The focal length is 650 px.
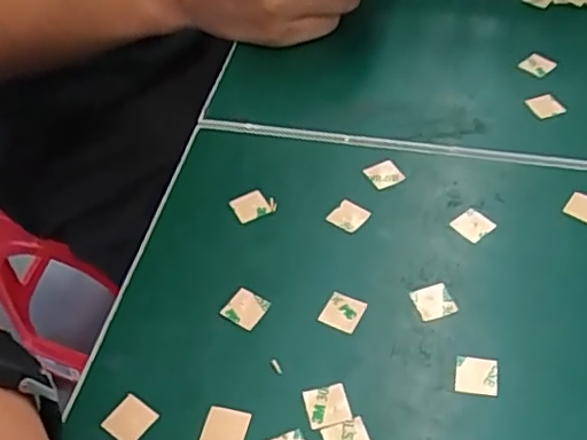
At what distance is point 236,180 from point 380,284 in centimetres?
9.2

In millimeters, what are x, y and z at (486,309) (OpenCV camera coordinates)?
(78, 36, 257)

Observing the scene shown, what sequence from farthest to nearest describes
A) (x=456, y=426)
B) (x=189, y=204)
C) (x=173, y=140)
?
1. (x=173, y=140)
2. (x=189, y=204)
3. (x=456, y=426)

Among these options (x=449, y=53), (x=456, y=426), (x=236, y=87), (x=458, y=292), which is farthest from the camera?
(x=449, y=53)

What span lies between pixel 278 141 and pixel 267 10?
0.234 feet

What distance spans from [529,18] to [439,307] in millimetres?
227

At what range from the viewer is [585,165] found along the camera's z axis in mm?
306

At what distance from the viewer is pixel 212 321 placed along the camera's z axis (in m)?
0.26

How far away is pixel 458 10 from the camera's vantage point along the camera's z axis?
16.78 inches

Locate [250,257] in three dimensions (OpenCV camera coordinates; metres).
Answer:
(-0.019, 0.017, 0.286)

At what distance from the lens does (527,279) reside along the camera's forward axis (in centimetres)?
26.6

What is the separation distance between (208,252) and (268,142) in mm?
75

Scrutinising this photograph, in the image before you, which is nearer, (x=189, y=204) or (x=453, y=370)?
(x=453, y=370)

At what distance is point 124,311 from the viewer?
0.881ft

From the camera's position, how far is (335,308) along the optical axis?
0.860 ft

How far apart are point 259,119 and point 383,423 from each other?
17.2 cm

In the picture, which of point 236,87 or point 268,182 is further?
point 236,87

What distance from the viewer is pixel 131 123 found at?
56.9 centimetres

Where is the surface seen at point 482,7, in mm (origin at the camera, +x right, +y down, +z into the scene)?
(119, -133, 419)

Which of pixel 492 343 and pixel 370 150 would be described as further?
pixel 370 150

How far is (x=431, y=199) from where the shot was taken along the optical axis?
0.30 m

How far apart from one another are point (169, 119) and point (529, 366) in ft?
1.32

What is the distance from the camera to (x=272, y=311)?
263mm
